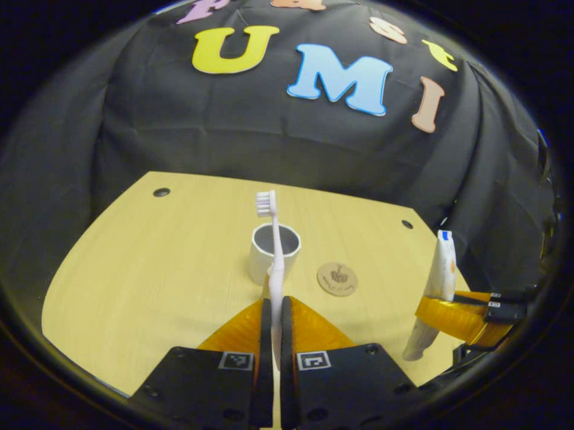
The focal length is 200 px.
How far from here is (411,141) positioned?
650 mm

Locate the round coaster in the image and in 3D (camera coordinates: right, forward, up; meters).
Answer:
(337, 279), at (0.118, 0.406, -0.166)

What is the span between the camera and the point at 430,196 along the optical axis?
2.346ft

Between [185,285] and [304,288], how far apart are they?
245mm

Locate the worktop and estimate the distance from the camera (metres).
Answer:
(138, 280), 0.287 metres

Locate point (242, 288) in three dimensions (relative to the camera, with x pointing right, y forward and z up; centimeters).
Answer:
(-8.6, 34.5, -16.6)

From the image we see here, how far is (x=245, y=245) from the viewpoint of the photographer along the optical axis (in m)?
0.451

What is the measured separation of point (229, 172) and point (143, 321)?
65.4cm

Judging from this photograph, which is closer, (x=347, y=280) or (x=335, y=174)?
(x=347, y=280)

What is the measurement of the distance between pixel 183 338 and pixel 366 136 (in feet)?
2.928

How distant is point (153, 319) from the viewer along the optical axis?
23.2cm

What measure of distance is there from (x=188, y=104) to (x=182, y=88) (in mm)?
88

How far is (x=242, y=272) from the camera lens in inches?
15.04

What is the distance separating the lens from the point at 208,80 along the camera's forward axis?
1.614 feet

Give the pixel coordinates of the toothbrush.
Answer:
(277, 263)

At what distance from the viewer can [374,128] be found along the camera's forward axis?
25.33 inches

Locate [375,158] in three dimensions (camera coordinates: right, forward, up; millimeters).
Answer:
(378, 722, 271)

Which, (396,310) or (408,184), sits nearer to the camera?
(396,310)

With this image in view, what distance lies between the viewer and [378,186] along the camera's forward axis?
80.1 centimetres

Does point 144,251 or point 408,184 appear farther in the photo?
point 408,184
